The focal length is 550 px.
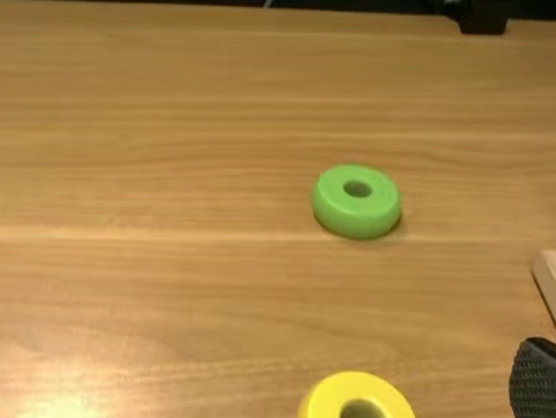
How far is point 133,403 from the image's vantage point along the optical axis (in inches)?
9.22

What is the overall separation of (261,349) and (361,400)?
0.183 feet

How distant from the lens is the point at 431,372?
0.858ft

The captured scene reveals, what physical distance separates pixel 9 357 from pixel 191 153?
179 mm

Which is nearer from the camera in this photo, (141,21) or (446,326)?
(446,326)

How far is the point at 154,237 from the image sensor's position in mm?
310

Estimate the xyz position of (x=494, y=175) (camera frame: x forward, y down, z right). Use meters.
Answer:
(0.385, -0.023, 0.148)

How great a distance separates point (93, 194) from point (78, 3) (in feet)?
1.047

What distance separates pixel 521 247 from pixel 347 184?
10.7 centimetres

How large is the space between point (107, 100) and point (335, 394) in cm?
29.2

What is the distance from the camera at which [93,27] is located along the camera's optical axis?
20.35 inches

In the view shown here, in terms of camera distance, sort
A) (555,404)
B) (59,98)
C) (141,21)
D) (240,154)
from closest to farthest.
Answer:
(555,404) → (240,154) → (59,98) → (141,21)

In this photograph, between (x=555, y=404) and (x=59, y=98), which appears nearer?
(x=555, y=404)

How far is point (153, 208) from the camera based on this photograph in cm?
32.9

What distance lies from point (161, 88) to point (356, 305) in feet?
0.816

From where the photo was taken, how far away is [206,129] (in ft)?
1.310

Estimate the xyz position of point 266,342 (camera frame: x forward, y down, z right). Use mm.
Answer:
(264, 63, -6)

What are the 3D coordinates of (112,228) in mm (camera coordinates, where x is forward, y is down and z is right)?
(313, 11, -95)

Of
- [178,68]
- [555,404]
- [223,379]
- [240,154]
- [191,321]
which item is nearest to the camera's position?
[555,404]

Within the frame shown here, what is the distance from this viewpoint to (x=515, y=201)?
1.201 feet

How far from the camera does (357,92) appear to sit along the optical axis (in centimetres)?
46.0

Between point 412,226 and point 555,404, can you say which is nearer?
point 555,404

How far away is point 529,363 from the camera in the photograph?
0.266 ft
